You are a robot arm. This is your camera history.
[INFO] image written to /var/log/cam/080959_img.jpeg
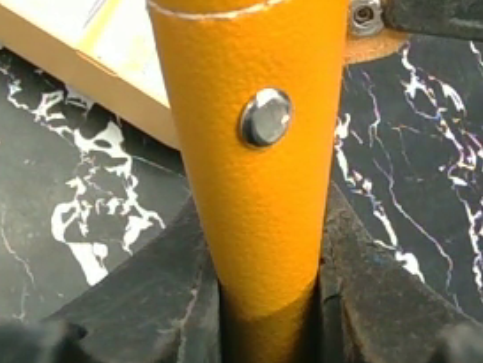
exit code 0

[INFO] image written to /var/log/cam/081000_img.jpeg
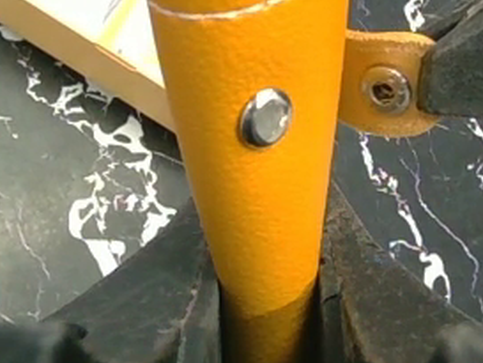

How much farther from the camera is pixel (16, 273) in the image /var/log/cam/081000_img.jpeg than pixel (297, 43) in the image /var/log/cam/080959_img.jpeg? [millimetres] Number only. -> 301
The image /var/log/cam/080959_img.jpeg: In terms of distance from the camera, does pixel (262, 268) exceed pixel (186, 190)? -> No
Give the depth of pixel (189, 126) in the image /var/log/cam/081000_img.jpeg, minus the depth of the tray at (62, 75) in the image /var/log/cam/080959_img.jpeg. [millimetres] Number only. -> -333
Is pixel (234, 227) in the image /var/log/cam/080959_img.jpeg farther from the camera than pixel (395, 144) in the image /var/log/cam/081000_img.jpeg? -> No
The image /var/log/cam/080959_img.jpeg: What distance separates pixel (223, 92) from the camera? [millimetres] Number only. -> 76
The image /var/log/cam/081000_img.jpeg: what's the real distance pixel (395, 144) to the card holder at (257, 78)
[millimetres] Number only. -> 440
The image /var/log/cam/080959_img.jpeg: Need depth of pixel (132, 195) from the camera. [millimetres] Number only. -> 427
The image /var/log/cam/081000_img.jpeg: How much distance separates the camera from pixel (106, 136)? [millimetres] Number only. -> 416
